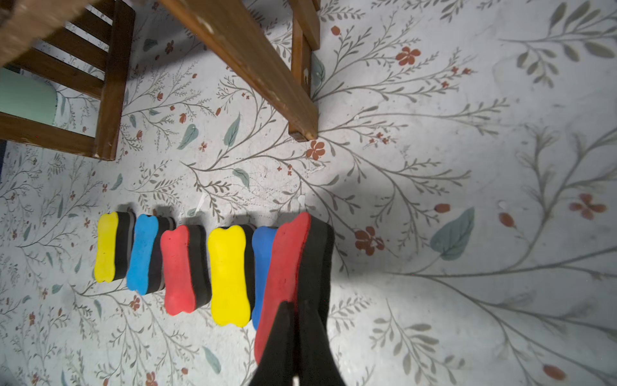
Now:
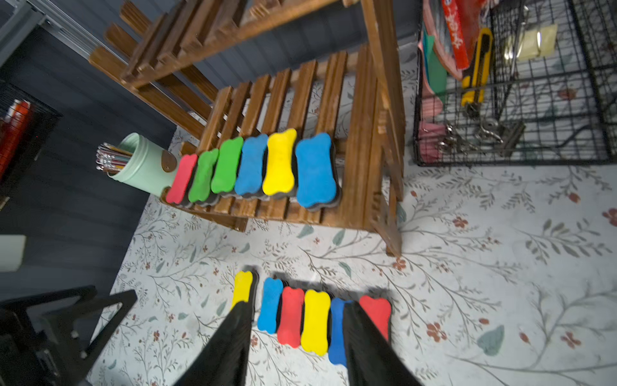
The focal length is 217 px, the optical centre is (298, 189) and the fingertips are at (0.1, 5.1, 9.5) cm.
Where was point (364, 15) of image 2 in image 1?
out of view
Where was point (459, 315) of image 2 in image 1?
[403, 208]
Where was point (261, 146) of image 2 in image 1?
out of view
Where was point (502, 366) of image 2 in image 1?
[468, 272]
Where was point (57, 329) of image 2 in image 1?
out of view
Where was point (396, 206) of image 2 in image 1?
[307, 60]
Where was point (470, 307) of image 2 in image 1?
[421, 191]
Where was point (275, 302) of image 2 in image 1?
[149, 250]
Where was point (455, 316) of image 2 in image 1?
[398, 209]
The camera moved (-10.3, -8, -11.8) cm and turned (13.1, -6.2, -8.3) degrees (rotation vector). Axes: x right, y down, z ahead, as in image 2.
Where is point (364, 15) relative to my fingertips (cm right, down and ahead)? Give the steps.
In image 1: out of view, so can't triangulate
Depth ~ 14.4 cm
Right of the camera ~ 4.4 cm
Down from the camera ~ -10.8 cm
Offset = (right, down, depth) - fingertips = (4.4, -10.8, 14.4) - (0.1, 5.1, 9.5) = (4.3, -15.9, 4.9) cm
Between the fingers? no
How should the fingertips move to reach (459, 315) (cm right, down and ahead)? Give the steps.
In image 1: (403, 208)
Lens distortion: small, but non-square pixels can throw off triangulation
Depth ~ 24.9 cm
Right of the camera ~ 18.5 cm
Down from the camera ~ 13.6 cm
Offset = (right, down, depth) - fingertips = (18.5, 13.6, 24.9) - (0.1, 5.1, 9.5) = (18.4, 8.5, 15.4) cm
Between the fingers? no
